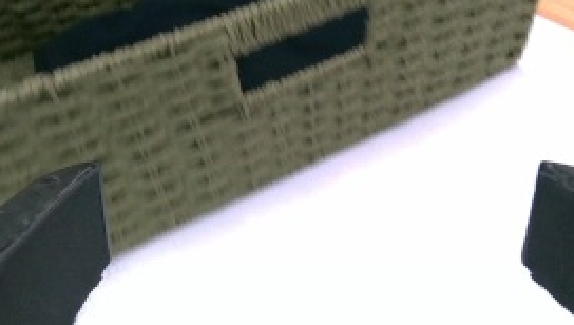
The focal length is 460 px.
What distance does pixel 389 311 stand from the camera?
0.761ft

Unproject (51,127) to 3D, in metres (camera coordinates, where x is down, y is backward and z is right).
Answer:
(-0.015, -0.196, -0.102)

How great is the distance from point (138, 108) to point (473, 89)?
248 mm

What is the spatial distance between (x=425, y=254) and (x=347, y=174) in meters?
0.071

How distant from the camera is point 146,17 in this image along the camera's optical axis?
38.5 centimetres

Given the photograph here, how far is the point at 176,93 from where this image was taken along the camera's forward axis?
21.6cm

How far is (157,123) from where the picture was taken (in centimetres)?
22.1

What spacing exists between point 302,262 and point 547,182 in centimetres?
17.9

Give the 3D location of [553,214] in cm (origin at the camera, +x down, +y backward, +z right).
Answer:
(1.0, -8.7, 5.0)

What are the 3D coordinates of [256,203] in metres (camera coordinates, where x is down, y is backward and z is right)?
(0.025, -0.284, -0.019)

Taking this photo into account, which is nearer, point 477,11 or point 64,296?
point 64,296

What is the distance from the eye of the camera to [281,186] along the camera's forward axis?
0.960ft

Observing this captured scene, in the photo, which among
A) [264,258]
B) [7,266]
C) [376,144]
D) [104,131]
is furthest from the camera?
[376,144]

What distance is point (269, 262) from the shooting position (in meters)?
0.255

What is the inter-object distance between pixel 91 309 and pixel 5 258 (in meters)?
0.204

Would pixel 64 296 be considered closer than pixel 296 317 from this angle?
Yes

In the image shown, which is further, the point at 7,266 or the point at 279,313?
the point at 279,313

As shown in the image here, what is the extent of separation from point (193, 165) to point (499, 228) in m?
0.173

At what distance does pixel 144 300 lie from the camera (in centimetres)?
24.4

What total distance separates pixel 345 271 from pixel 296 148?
7.9cm

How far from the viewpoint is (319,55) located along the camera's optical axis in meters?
0.361

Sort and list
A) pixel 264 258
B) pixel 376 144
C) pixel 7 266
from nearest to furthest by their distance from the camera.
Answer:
pixel 7 266, pixel 264 258, pixel 376 144

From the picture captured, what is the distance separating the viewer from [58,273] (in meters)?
0.074
